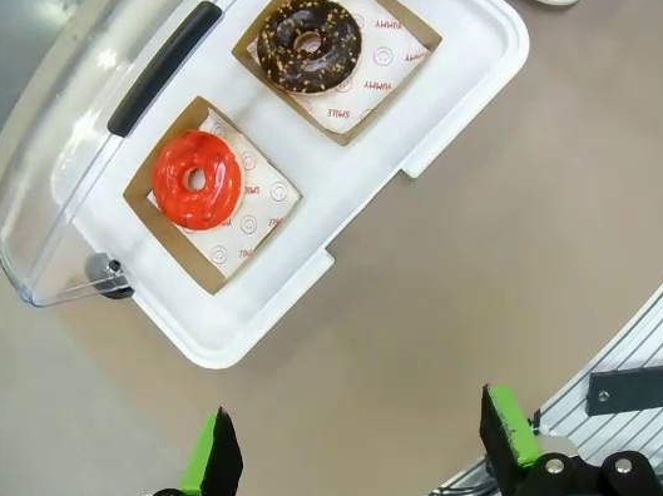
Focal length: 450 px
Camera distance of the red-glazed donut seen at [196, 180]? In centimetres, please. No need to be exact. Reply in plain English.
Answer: 41 centimetres or so.
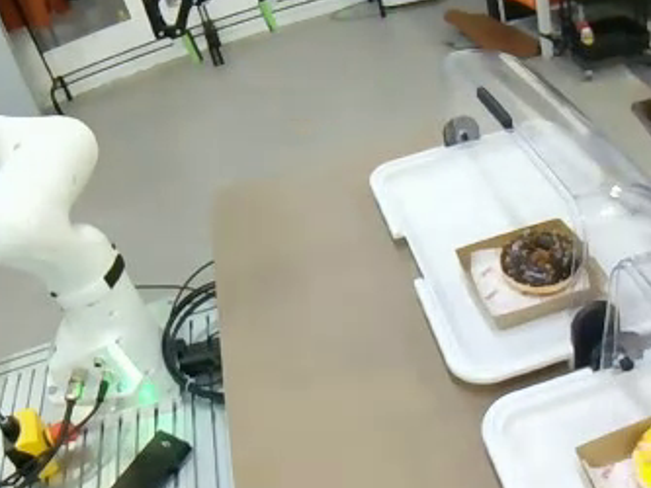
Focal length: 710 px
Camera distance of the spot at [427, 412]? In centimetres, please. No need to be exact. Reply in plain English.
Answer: 71 centimetres or so.
